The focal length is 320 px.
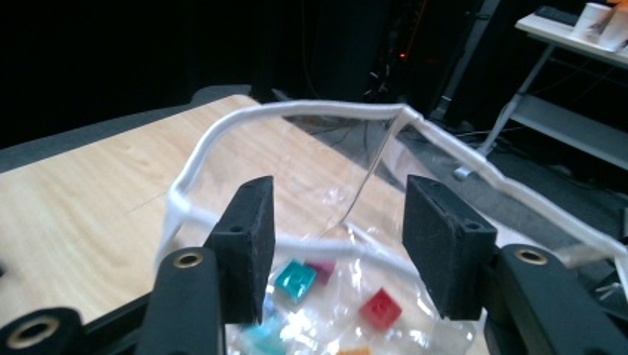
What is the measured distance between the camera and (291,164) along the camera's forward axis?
0.50 meters

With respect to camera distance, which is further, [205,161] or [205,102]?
[205,102]

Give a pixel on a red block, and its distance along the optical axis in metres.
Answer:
(381,306), 0.324 metres

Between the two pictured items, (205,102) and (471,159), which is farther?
(205,102)

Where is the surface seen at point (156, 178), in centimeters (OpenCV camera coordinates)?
(-21.3, 0.1, 43.5)

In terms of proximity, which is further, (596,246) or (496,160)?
(496,160)

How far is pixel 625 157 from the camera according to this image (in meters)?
1.49

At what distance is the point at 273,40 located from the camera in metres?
1.50

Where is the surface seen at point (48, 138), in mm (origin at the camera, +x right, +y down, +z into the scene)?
(-980, -146, 1181)

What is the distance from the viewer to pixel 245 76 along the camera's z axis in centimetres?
163.4

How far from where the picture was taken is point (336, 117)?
0.826 feet

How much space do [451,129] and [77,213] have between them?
6.532 ft

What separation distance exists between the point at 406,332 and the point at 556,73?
5.989ft

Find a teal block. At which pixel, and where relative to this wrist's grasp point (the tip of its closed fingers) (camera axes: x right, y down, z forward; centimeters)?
(296, 280), offset (-2.6, 10.0, 22.2)

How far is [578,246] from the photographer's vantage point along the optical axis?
0.24 metres

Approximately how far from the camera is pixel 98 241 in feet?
1.15

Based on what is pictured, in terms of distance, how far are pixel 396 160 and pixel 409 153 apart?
1.3 cm

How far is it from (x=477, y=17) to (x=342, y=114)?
1.48 m

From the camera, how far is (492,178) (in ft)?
0.79
